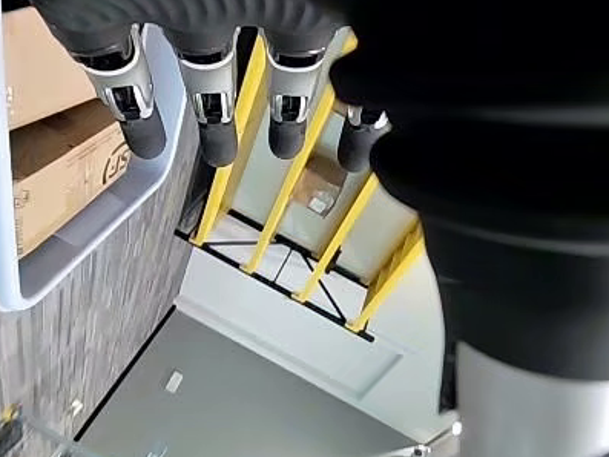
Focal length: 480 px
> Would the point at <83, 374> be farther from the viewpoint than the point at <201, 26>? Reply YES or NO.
YES
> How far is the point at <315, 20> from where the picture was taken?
0.10 metres
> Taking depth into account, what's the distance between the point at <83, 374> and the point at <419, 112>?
2.22 metres
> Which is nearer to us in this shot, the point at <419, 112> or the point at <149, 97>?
the point at <419, 112>
